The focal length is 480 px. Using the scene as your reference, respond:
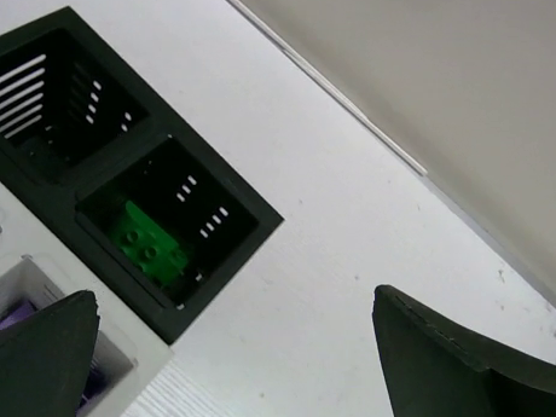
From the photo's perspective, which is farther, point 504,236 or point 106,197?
point 504,236

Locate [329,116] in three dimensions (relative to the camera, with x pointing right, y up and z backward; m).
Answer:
(0.057, 0.103, -0.551)

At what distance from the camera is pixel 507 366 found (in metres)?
0.083

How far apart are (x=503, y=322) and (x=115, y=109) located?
1.552 ft

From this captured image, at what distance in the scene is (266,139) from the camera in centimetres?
49.3

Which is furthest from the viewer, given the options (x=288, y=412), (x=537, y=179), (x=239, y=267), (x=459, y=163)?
(x=459, y=163)

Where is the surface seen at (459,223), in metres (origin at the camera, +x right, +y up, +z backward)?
(0.216, -0.018, -0.579)

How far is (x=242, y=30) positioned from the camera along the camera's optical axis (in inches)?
21.39

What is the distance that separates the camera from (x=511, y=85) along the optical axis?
49.6 cm

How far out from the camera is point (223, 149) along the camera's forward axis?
1.517 feet

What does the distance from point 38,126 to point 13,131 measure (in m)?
0.025

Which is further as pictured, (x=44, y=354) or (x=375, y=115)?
(x=375, y=115)

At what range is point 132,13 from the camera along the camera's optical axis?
480 millimetres

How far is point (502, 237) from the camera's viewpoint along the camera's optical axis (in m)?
0.610

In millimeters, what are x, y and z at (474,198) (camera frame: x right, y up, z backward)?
(242, 11, -604)

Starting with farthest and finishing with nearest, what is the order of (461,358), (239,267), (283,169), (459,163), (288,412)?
(459,163) > (283,169) > (288,412) > (239,267) > (461,358)

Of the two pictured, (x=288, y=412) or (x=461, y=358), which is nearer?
(x=461, y=358)

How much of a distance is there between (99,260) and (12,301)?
0.074 metres

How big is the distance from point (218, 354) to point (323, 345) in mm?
101

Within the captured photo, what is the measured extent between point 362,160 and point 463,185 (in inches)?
5.81

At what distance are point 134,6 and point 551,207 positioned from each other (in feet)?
1.658

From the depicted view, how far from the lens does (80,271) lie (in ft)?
0.749

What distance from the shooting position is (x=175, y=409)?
0.343 meters
